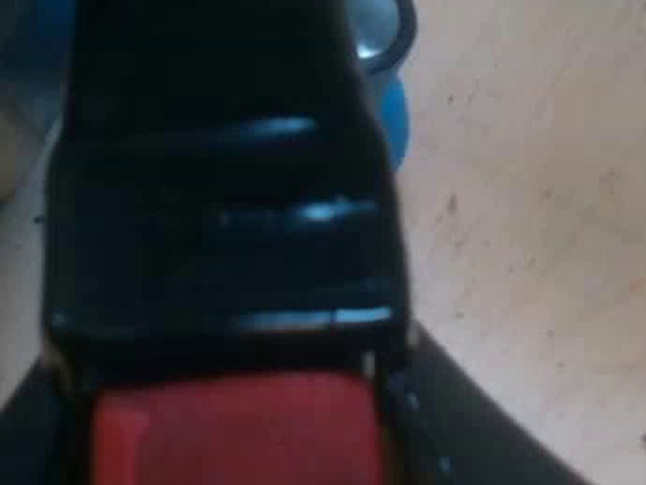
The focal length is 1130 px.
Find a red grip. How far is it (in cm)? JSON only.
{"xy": [263, 461], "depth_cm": 8.1}
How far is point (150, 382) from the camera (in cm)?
8.3
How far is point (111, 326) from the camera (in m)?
0.083
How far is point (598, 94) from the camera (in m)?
0.285
